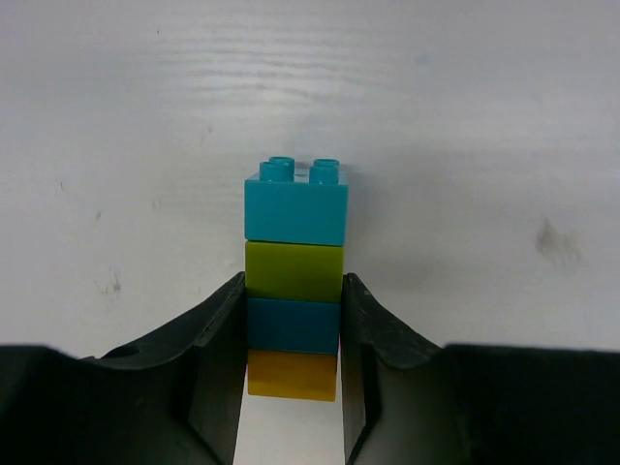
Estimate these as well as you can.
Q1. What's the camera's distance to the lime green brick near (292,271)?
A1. approximately 11.9 centimeters

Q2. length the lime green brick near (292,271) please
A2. approximately 3.1 centimeters

